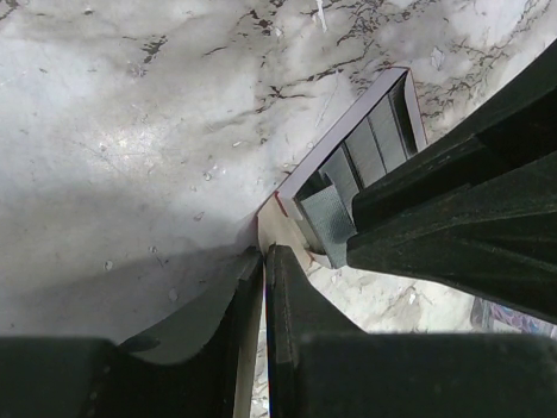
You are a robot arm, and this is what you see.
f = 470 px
nearer the camera, pixel (250,295) or pixel (177,331)	pixel (177,331)
deeper object, pixel (465,255) vs pixel (344,97)	pixel (344,97)
depth of pixel (505,210)	107 mm
estimated depth of pixel (66,30)	94 mm
pixel (438,326) camera distance	285 mm
pixel (438,326) ↔ pixel (250,295) distance	194 mm
